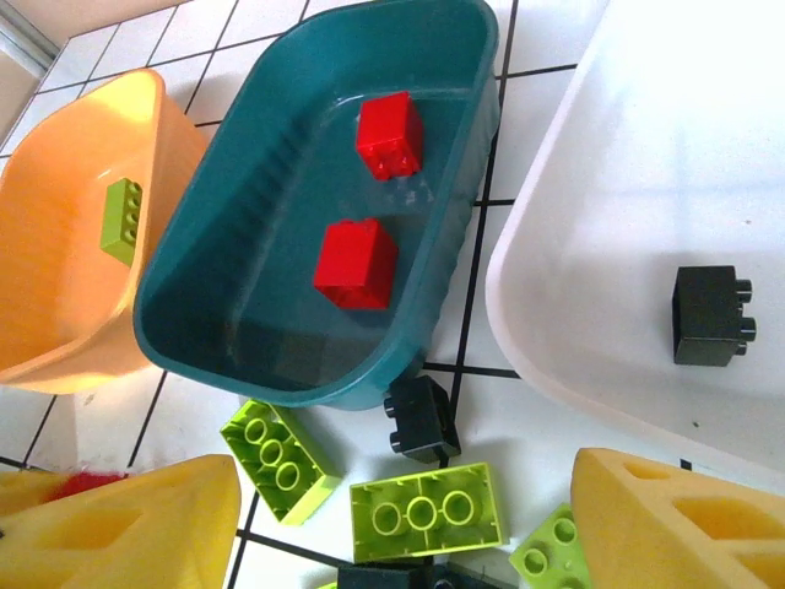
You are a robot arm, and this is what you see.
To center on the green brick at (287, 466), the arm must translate left.
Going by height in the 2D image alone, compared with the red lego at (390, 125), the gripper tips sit lower.
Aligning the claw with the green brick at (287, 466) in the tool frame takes 0.053 m left and 0.106 m down.
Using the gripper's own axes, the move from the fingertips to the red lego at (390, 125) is 0.004 m left, 0.036 m up and 0.236 m forward.
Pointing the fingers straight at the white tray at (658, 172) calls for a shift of 0.133 m right and 0.021 m up.
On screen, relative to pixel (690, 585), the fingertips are higher.
